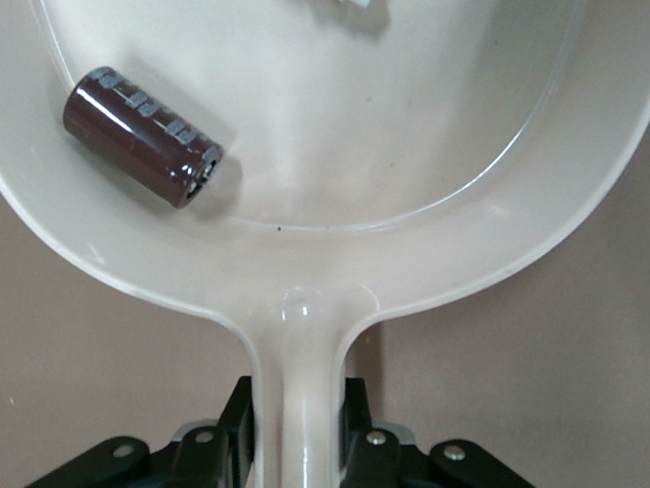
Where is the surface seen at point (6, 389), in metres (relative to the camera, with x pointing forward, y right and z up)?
(0.234, -0.169, -0.077)

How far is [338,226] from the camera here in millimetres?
181

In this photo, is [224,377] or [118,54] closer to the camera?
[118,54]

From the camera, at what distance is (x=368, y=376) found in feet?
0.665

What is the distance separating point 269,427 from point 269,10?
0.144 meters

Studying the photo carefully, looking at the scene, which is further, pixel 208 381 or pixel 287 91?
pixel 208 381

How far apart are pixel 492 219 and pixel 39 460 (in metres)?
0.261

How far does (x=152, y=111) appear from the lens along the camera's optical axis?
0.162 metres

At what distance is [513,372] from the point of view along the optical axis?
192 mm

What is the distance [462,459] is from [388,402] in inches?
3.96

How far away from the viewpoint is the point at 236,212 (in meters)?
0.182

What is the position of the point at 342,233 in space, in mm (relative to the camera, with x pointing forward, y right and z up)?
(179, 7, 4)

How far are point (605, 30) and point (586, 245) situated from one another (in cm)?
8.0

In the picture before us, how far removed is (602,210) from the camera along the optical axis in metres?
0.177

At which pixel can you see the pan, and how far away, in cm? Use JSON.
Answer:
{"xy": [417, 143], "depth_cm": 17.3}

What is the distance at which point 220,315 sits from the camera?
14.2cm

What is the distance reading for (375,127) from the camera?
17.4cm

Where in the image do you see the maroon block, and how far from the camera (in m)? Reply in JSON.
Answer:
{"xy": [142, 137], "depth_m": 0.159}

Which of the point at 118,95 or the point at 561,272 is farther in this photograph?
the point at 561,272
